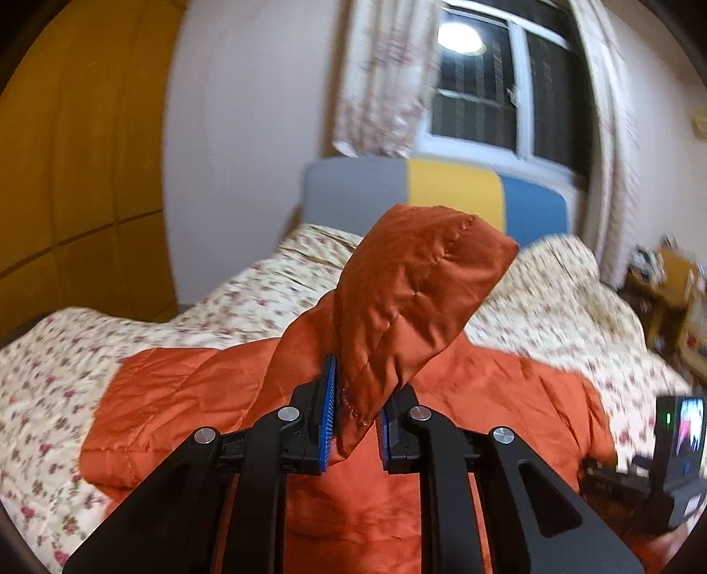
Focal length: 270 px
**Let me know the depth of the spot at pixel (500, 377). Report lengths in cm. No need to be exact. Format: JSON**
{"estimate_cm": 29}

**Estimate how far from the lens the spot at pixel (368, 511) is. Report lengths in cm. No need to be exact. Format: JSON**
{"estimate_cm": 14}

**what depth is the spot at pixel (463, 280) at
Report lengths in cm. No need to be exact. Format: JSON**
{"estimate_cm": 8}

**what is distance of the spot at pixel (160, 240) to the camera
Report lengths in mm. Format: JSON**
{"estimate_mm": 1298}

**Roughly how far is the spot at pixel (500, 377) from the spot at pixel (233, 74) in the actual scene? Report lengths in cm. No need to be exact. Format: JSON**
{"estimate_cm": 163}

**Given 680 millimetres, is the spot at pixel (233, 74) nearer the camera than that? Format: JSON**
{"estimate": false}

